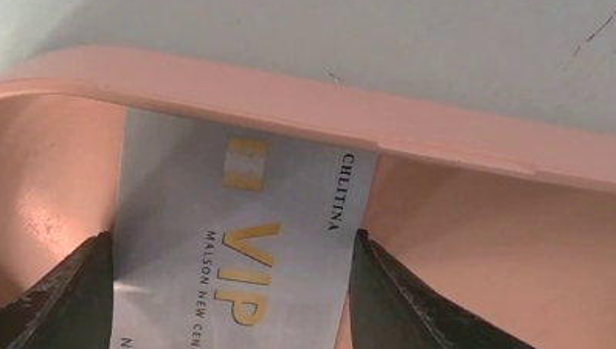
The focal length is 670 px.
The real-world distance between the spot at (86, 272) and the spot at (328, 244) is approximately 5.5 centimetres.
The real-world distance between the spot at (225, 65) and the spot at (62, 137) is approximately 3.8 centimetres.
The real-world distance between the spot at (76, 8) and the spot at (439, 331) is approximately 9.5 centimetres.
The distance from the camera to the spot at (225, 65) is 14.0 centimetres.
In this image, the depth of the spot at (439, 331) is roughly 9.5 centimetres.
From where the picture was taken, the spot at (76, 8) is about 13.4 centimetres away.
